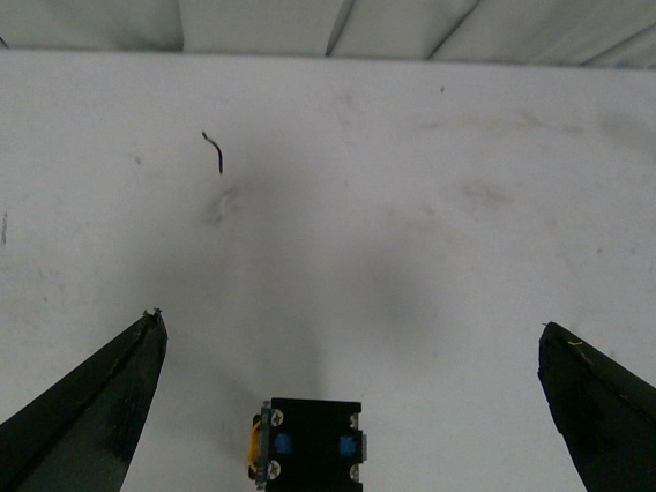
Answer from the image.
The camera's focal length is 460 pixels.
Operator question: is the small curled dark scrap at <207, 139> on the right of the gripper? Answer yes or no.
no

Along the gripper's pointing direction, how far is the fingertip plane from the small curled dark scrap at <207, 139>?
about 21.2 cm

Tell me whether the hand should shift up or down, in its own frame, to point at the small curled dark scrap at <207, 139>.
down

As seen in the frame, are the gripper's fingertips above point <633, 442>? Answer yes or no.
yes

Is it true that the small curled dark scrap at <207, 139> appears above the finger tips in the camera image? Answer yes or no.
yes

